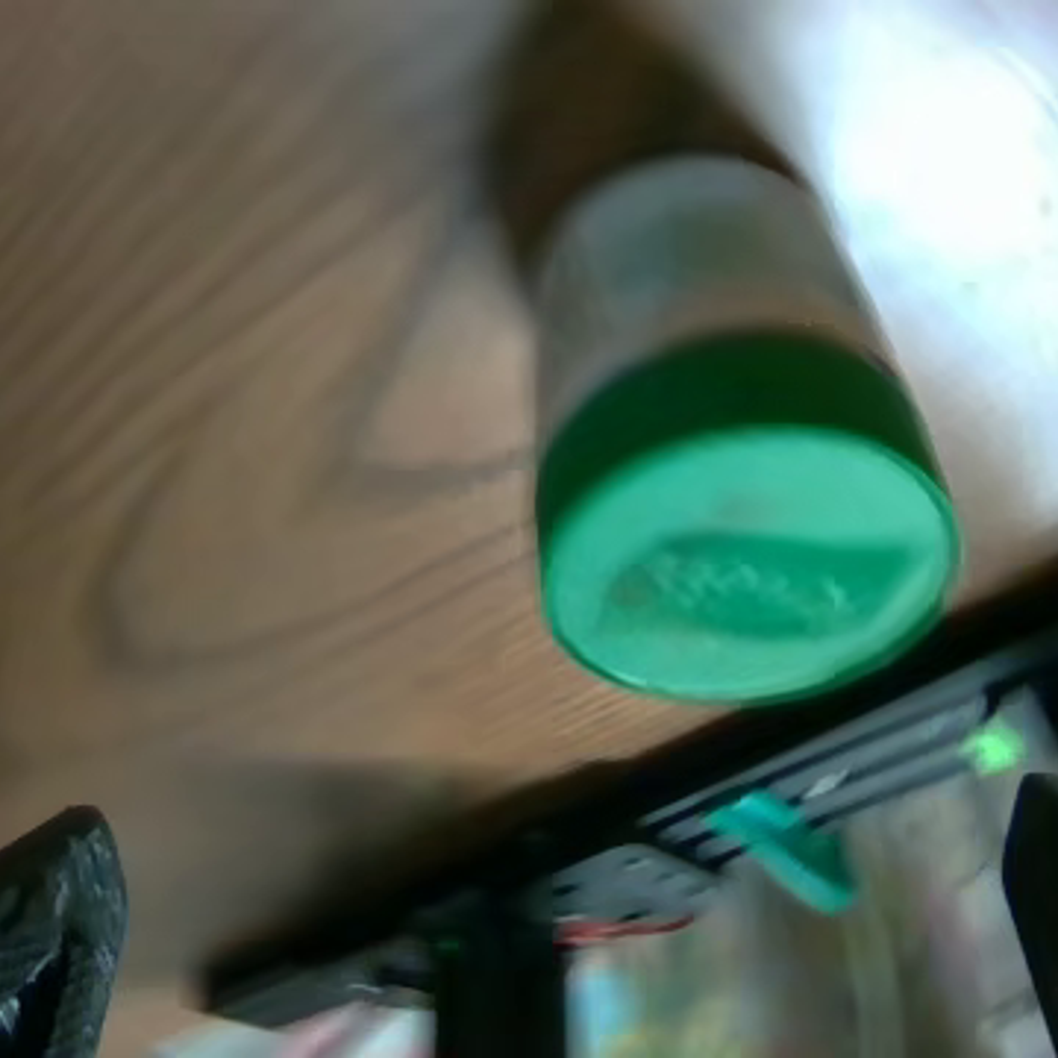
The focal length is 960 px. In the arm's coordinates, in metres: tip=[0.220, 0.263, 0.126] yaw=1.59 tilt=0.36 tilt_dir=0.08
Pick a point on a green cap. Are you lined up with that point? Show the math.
Green cap: at (745, 504)
Spot straight below the gripper: (533, 211)
Offset right in the image ≈ 0.030 m
Offset up in the image ≈ -0.002 m
Image right, in the arm's axes = (cos(yaw), sin(yaw)) = (cos(1.59), sin(1.59)) = (-0.019, 1.000)
Image up, in the arm's axes = (-sin(yaw), cos(yaw)) = (-1.000, -0.019)
Move = offset right × image right + offset up × image up = 0.030 × (-0.019, 1.000) + (-0.002) × (-1.000, -0.019) = (0.001, 0.030) m
Goal = tip + move = (0.220, 0.263) + (0.001, 0.030) = (0.221, 0.293) m
Distance to move = √(0.001² + 0.030²) = 0.030 m
Lined up (within 0.02 m)? 0.030 ≥ 0.02, so no
